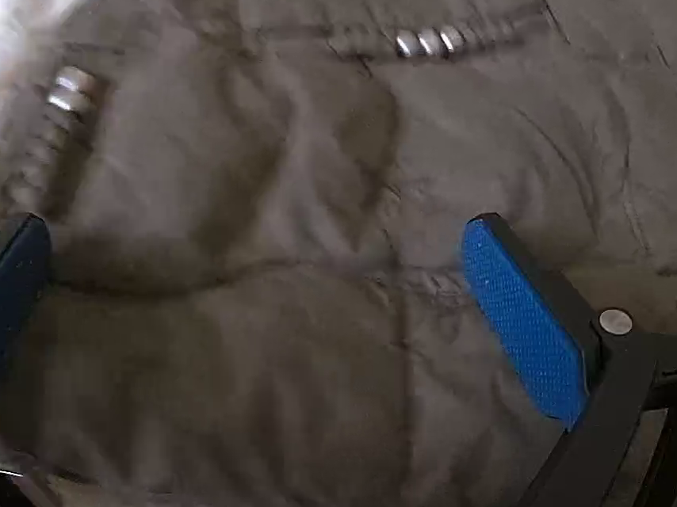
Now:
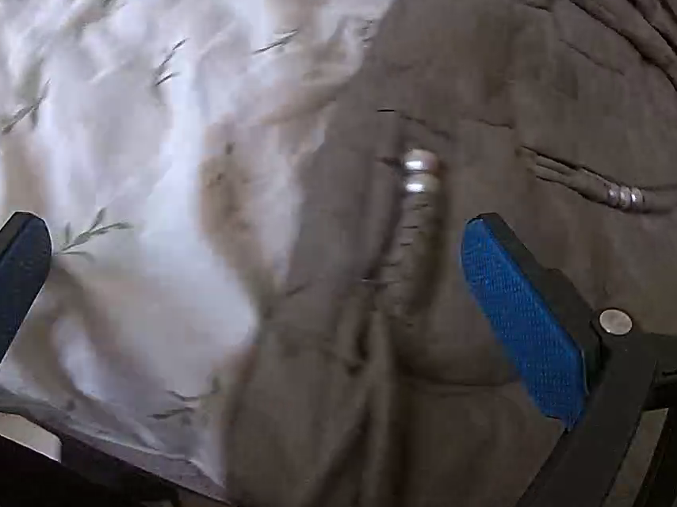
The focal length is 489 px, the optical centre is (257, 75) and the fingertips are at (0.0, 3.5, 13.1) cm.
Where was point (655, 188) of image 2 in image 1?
[488, 21]
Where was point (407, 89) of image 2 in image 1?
[84, 24]
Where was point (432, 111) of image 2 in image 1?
[104, 34]
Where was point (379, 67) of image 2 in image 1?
[69, 16]
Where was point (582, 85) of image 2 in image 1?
out of view
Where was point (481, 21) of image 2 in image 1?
out of view
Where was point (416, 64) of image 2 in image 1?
out of view
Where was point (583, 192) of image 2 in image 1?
[353, 53]
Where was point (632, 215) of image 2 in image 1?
[452, 61]
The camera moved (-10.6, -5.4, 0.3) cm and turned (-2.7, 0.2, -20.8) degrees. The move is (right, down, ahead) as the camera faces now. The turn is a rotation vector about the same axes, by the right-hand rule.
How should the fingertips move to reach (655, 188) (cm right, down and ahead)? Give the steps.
Same point in image 1: (488, 21)
Lens distortion: too large to triangulate
Estimated depth ≈ 18.5 cm
Right of the camera ≈ 20.6 cm
Down from the camera ≈ 5.8 cm
From the fingertips = (right, down, depth) - fingertips = (20.6, 5.8, 18.5) - (0.0, 3.5, 13.1) = (20.6, 2.3, 5.4) cm
Is that point where the fingertips would close? no
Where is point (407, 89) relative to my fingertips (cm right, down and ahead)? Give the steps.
Same point in image 1: (84, 24)
Lens distortion: small
Corrected for the turn = (84, 24) rotated by (2.7, -0.2, 20.8) degrees = (114, -58)
Shift in x = 114 - 407 = -293 px
Pixels from centre = 114 - 257 = -143 px
Depth = (focal length * move right - pixels from centre * move ahead) / shift = (489 * (-10.6) - (-143) * 0.3) / (-293) = (-5183.4 - (-42.9)) / (-293) = -5140.5 / (-293) = 17.5 cm
Right of the camera = (x - centre x) * depth / focal length = (407 - 257) * 17.5 / 489 = 5.4 cm
Down from the camera = (y - centre y) * depth / focal length = (89 - 75) * 17.5 / 489 = 0.5 cm
From the fingertips = (right, down, depth) - fingertips = (5.4, 0.5, 17.5) - (0.0, 3.5, 13.1) = (5.4, -3.0, 4.4) cm
Is that point where the fingertips would close? no
